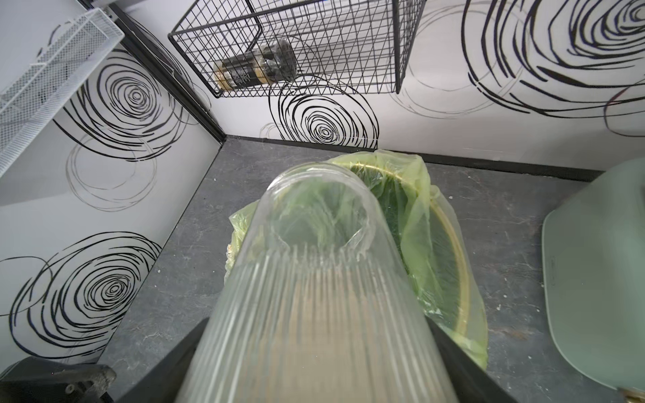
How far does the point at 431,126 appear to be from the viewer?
0.48 m

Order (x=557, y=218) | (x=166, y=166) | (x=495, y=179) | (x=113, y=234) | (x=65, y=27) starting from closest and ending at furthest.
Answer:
(x=557, y=218) → (x=495, y=179) → (x=65, y=27) → (x=113, y=234) → (x=166, y=166)

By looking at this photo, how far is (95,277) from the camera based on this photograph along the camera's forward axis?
60.0 cm

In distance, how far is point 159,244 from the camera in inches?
28.60

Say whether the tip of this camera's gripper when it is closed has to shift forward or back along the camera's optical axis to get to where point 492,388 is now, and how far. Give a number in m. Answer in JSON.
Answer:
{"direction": "back", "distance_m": 0.035}

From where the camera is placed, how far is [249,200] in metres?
0.64

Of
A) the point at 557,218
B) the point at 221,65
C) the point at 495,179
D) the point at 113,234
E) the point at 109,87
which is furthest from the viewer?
the point at 113,234

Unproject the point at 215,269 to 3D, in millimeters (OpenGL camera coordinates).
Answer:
(-258, -166, -576)

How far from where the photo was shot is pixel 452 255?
0.18 m

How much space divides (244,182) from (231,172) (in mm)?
70

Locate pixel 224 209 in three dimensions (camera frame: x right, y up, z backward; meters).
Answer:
(-0.265, -0.025, -0.654)

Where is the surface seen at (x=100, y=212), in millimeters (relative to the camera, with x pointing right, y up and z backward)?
(-563, -30, -589)

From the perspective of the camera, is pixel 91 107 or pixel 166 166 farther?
pixel 166 166

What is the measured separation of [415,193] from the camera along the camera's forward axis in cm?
20.9

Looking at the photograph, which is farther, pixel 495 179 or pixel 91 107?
pixel 91 107

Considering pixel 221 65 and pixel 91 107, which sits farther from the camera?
pixel 91 107

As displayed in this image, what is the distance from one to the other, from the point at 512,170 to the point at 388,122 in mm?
262

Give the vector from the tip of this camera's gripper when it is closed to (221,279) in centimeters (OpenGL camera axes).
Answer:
(-23.4, -13.1, -46.2)

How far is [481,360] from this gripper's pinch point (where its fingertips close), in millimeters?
134

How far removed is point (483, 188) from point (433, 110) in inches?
6.94

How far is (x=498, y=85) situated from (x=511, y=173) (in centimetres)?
17.2

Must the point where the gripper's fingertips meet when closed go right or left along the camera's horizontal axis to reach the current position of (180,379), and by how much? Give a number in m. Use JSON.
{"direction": "left", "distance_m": 0.041}

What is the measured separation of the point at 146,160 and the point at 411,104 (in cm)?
72.1

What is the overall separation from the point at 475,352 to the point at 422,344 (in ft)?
0.43

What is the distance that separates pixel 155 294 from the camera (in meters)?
0.60

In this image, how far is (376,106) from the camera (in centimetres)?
49.7

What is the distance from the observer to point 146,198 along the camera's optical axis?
67.2 centimetres
